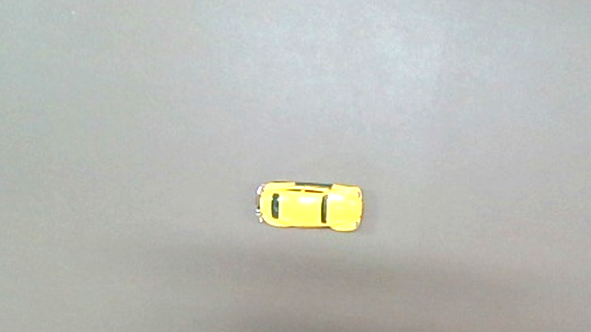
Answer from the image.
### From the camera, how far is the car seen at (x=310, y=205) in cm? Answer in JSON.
{"answer_cm": 56.4}

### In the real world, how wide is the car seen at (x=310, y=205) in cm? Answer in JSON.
{"answer_cm": 4.4}

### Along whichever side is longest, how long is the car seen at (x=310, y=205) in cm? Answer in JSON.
{"answer_cm": 10.7}

